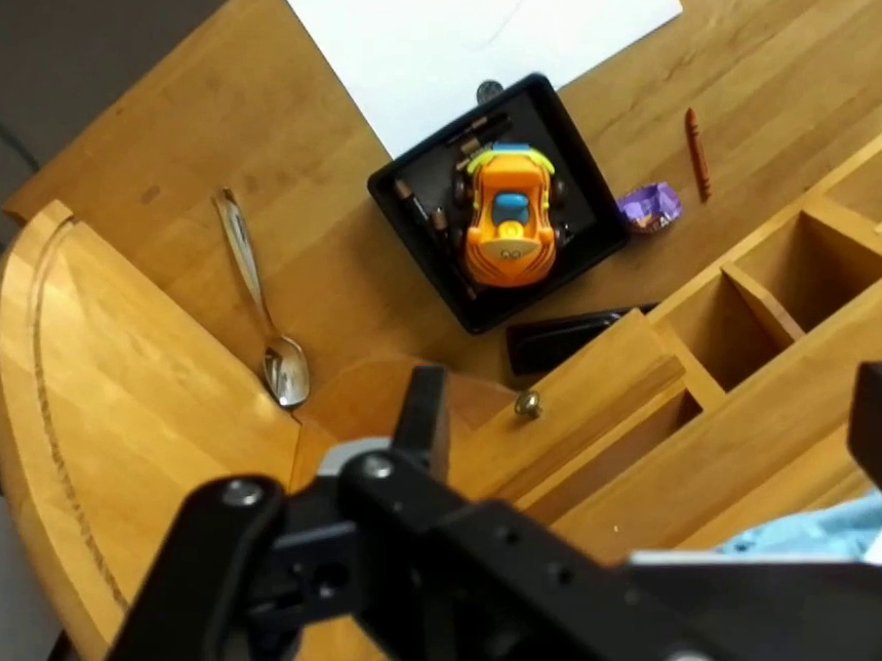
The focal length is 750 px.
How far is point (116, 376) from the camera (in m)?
0.533
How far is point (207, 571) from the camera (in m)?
0.092
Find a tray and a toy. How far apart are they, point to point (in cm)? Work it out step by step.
Tray: at (587, 183), depth ≈ 66.8 cm
Toy: at (510, 232), depth ≈ 62.3 cm
Offset in the image plane ≈ 8.3 cm
Depth offset = 66.8 - 62.3 = 4.5 cm
Total distance = √(offset in the image plane² + depth offset²) = √(8.3² + 4.5²) = 9.4 cm
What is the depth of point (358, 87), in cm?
62.5
